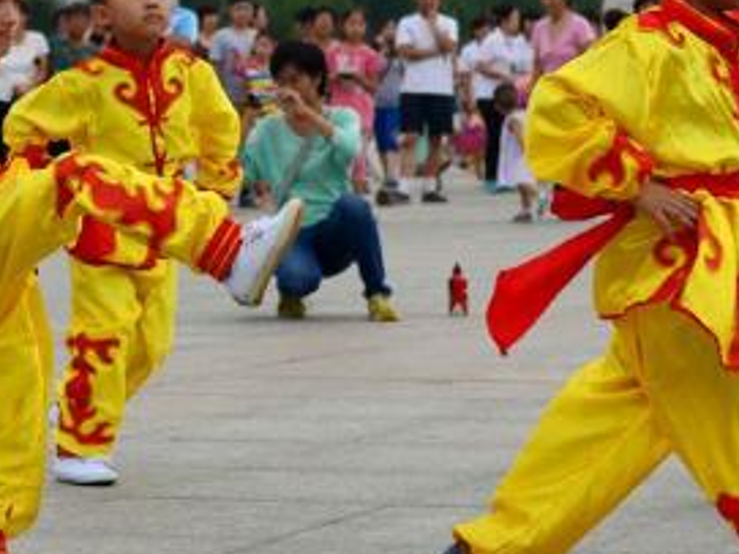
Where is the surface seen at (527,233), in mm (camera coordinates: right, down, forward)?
(1040, -287, 20458)

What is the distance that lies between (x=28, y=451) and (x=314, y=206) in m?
7.19

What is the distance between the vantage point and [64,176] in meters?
6.77

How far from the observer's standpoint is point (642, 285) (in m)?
6.13

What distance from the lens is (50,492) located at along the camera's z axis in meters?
8.71

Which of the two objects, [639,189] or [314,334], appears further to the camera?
[314,334]

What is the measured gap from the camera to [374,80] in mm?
25185

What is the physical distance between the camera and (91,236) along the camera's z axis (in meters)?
7.58

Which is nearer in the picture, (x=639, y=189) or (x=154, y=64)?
(x=639, y=189)

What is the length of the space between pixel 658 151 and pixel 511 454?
3.10m

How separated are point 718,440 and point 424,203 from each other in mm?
19119

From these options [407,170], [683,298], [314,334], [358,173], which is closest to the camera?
[683,298]

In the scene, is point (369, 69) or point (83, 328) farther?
point (369, 69)

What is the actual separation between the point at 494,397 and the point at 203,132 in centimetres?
172

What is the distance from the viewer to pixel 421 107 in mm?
25265

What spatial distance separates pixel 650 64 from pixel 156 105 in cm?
346

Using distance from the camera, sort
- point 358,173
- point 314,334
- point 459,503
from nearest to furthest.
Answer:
point 459,503 → point 314,334 → point 358,173

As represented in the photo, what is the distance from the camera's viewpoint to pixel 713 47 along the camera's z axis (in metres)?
6.26

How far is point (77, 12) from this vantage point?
21.9 m

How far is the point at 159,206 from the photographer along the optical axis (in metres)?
6.76

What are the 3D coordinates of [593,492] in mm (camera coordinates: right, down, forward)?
(446, 429, 6217)

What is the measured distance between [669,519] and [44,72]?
50.2ft

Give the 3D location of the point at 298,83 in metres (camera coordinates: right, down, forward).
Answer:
(-0.32, -0.86, 13.84)
